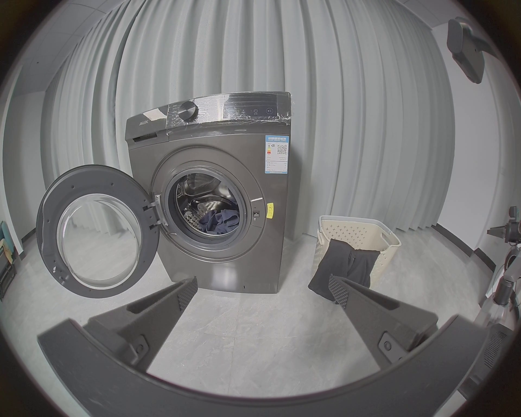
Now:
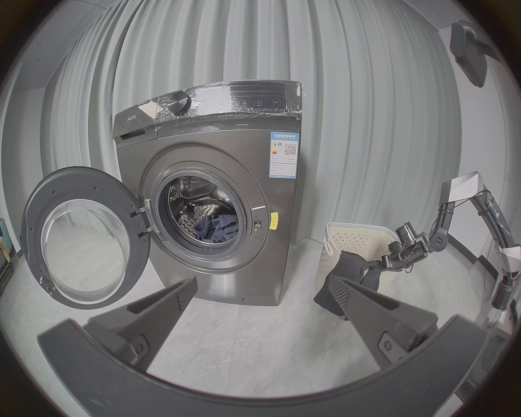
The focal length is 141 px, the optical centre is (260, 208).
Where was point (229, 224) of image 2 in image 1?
[230, 217]
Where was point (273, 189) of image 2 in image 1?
[269, 184]
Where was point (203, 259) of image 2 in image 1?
[207, 248]
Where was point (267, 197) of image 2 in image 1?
[264, 191]
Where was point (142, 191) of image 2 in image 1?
[153, 188]
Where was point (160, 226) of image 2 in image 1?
[169, 219]
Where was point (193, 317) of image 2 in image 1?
[197, 306]
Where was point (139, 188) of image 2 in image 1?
[150, 185]
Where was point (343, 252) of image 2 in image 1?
[332, 239]
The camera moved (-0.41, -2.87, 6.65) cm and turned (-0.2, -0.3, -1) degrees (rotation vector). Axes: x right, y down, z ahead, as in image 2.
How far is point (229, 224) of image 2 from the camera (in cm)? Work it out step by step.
In image 1: (230, 217)
Lens distortion: small
Without the rotation = (230, 217) rotated by (0.2, 0.3, 1) degrees = (231, 216)
Parallax in y = 216 - 224 = -8 px, too small to triangulate
Estimated depth ≈ 61.1 cm
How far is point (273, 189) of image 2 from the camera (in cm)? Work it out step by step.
In image 1: (269, 184)
Lens distortion: small
Without the rotation = (269, 184) rotated by (0.2, 0.3, 1) degrees = (270, 184)
Parallax in y = 184 - 189 = -5 px, too small to triangulate
Estimated depth ≈ 35.7 cm
